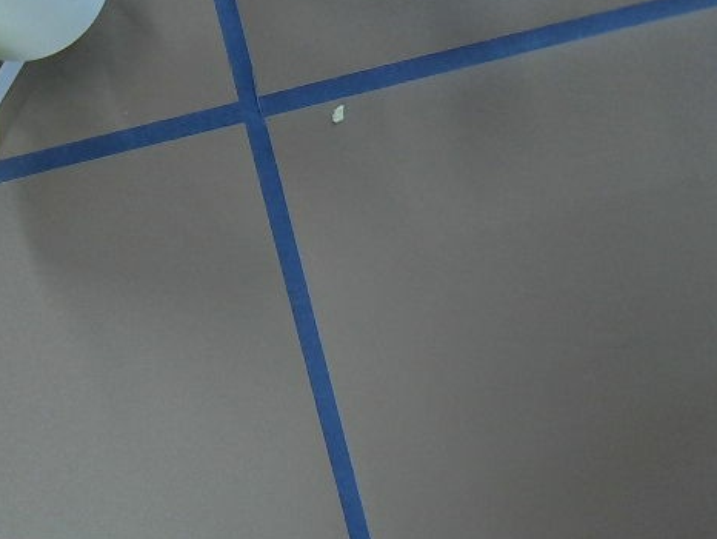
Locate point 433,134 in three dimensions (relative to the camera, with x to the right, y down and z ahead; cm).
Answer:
(3.5, -6.3, 34.3)

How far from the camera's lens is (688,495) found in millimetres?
358

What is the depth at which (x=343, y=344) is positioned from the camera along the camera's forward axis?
0.34m

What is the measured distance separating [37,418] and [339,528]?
15.3cm

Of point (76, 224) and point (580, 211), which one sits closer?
point (76, 224)

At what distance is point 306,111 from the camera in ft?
1.10

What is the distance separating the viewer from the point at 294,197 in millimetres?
336

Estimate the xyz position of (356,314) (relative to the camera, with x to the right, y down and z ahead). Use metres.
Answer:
(-0.001, 0.022, 0.340)

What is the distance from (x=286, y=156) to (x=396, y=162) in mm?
51

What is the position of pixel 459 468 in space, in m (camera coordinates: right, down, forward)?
(0.049, 0.097, 0.346)

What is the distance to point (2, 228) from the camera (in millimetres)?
322

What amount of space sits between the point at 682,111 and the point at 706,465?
0.17 meters

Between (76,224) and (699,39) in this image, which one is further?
(699,39)

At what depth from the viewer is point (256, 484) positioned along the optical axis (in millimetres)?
336

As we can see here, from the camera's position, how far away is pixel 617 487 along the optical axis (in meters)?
0.35

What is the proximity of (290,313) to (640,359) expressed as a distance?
0.17m

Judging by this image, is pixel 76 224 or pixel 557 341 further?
pixel 557 341

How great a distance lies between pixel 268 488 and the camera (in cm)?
33.6

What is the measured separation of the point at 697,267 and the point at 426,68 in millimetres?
162

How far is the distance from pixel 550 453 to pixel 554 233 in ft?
0.35

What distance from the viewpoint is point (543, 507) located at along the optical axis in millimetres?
350
